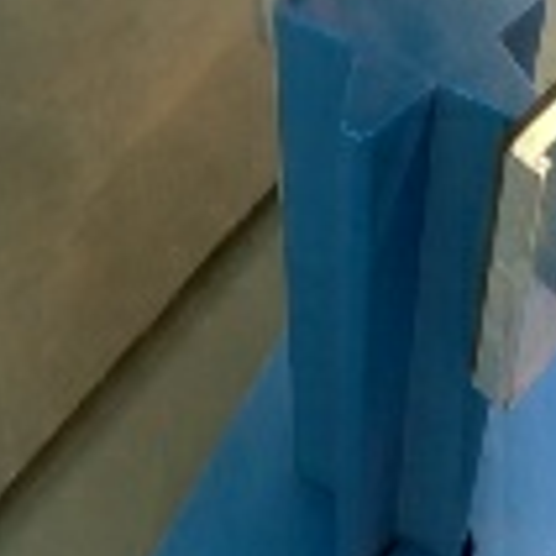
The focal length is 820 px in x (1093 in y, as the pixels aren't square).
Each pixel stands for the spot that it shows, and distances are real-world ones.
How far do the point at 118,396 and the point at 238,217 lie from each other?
6.7 centimetres

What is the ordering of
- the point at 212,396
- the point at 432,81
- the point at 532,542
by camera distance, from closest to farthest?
the point at 432,81
the point at 532,542
the point at 212,396

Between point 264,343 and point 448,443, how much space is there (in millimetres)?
130

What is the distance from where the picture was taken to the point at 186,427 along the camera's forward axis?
26.3cm

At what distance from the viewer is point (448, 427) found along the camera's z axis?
0.153 meters

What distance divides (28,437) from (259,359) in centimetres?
7.4

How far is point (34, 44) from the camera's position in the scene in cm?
26.7

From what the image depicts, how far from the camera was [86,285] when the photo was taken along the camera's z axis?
0.270 m

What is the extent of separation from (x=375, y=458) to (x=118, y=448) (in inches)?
4.93

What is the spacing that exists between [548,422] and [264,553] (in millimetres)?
74

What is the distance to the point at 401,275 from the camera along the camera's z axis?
0.133 metres

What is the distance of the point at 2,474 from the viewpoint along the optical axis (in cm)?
25.1

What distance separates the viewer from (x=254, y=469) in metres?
0.196

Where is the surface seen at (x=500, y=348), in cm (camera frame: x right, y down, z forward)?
(3.5, 0.8, 12.5)

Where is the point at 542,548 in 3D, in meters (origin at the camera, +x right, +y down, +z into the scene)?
(0.060, 0.046, 0.179)

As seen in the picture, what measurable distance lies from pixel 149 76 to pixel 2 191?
58mm

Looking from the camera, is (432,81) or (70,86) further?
(70,86)

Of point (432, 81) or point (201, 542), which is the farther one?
point (201, 542)

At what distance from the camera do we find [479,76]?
120 millimetres

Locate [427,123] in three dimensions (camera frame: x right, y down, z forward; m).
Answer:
(0.022, -0.017, 0.121)

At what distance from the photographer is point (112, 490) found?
0.827 ft

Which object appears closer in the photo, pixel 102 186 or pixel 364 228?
pixel 364 228

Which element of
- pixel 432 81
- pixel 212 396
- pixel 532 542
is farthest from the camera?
pixel 212 396
